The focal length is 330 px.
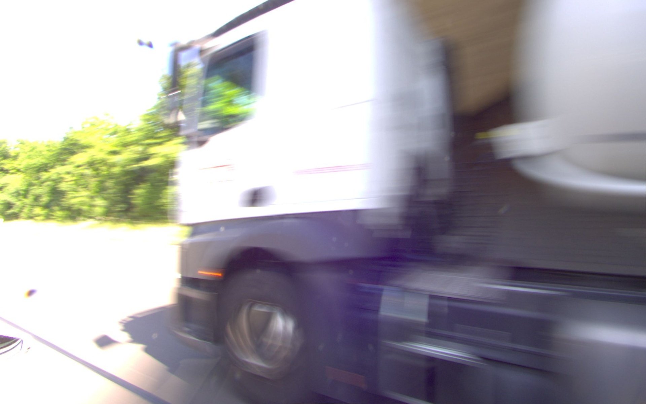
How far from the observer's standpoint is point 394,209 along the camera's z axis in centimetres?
200

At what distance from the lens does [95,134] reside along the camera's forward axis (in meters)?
31.8

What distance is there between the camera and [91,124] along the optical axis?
110ft

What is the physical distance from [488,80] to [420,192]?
0.68m

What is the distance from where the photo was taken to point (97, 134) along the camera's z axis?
106 feet

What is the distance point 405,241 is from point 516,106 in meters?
2.42

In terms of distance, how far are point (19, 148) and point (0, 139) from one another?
3.19 meters

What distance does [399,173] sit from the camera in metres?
2.00

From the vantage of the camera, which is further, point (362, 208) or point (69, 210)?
point (69, 210)

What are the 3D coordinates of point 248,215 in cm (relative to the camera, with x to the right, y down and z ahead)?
(-62, 6, 273)

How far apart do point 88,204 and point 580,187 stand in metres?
34.1

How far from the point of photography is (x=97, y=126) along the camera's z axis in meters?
32.2

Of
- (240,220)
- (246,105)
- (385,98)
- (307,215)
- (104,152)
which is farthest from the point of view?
(104,152)

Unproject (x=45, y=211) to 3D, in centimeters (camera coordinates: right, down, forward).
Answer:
(-2856, 33, 3394)

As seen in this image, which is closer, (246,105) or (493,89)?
(493,89)

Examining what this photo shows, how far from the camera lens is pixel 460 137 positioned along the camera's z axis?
1.81 meters

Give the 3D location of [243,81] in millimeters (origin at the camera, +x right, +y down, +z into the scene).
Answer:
(-517, -789, 2138)

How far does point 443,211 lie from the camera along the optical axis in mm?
1853

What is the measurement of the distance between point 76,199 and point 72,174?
5871 millimetres

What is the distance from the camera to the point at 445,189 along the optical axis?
73.0 inches

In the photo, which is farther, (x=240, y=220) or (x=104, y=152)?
(x=104, y=152)

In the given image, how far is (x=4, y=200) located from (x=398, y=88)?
52117 mm

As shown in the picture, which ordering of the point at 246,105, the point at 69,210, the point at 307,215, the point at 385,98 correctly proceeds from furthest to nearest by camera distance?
the point at 69,210 > the point at 246,105 > the point at 307,215 > the point at 385,98
